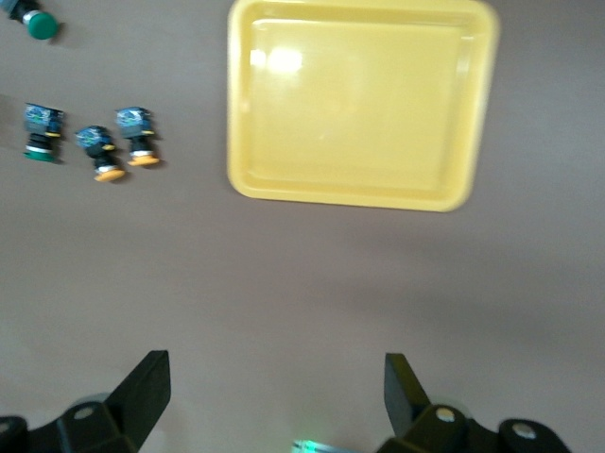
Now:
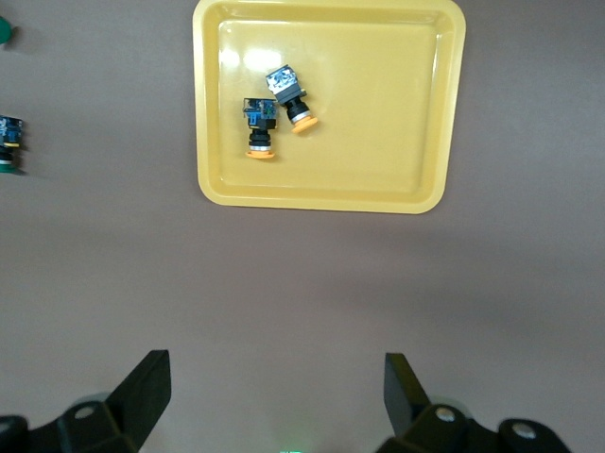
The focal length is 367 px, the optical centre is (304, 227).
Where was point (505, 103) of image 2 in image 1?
[532, 105]
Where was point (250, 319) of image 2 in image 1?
[271, 310]
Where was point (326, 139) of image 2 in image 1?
[353, 136]
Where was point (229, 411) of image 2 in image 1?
[247, 400]
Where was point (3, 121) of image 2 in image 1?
[47, 112]
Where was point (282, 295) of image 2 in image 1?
[303, 288]
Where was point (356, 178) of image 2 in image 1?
[381, 176]
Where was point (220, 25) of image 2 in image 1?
[254, 24]
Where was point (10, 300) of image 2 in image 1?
[44, 283]
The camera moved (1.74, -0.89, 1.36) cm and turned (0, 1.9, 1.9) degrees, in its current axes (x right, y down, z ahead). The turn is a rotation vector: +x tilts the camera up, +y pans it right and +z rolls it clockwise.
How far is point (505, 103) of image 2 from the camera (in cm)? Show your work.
Match in image 1: (532, 105)
Lens distortion: small
Corrected for the turn = (532, 105) rotated by (0, -1.9, -1.9) degrees = (511, 100)
Shift in x = 511 - 505 = 6 px, too small to triangulate
Estimated depth: about 48.2 cm
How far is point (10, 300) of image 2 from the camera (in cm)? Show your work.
Match in image 1: (44, 283)
Lens distortion: small
Corrected for the turn = (44, 283) rotated by (0, -1.9, -1.9) degrees = (27, 293)
Shift in x = 27 - 10 = 17 px
Pixels from centre = 27 - 304 = -277 px
Depth = (focal length * move right - pixels from centre * move ahead) / shift = (367 * 1.74 - (-277) * 1.36) / 17 = (638.58 - (-376.72)) / 17 = 1015.3 / 17 = 59.7 cm
